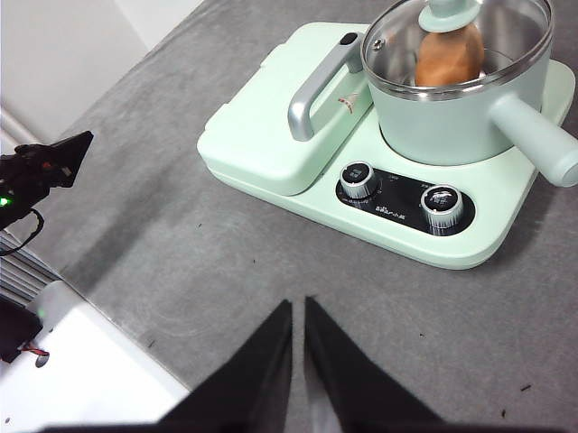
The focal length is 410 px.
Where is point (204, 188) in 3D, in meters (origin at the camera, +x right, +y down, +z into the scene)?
(-0.127, -0.036, 0.564)

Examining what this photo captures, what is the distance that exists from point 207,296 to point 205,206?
0.137 m

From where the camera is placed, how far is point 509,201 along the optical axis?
1.114 feet

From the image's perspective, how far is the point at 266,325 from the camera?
0.342 ft

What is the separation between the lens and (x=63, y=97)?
51.25 inches

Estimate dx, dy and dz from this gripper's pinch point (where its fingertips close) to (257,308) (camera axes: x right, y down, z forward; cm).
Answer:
(-4.1, 6.8, 30.1)

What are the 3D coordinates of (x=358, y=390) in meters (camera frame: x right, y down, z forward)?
(0.011, 0.032, 0.075)

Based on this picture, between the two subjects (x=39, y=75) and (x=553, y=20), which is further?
(x=39, y=75)

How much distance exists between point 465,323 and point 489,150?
0.152 metres

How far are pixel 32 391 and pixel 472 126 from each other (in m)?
0.537

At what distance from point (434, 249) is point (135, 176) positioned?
0.479 meters

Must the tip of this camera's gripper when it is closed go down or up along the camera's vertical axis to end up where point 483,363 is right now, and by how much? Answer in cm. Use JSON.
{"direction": "down", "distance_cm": 8.8}

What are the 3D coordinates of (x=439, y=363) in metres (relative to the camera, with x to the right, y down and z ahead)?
(0.118, 0.122, 0.336)

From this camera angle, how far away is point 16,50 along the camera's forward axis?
1.161 meters

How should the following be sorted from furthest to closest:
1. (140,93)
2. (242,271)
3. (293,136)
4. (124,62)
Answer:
(124,62)
(140,93)
(242,271)
(293,136)

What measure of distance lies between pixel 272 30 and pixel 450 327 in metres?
0.630

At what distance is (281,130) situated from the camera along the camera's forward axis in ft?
1.447

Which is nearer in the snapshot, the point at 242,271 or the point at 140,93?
the point at 242,271

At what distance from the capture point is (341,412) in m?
0.069

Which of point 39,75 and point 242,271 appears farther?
point 39,75

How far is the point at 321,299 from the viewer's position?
406mm

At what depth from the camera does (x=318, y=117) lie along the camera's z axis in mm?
419

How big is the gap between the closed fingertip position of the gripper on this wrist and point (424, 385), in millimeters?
255

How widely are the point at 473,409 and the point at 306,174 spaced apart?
249 mm

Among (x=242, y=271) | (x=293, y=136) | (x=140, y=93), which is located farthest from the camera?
(x=140, y=93)

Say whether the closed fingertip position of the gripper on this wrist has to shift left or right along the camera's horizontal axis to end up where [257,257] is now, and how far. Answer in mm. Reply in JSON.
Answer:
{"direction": "left", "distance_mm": 45}

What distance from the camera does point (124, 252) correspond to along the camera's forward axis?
0.545 metres
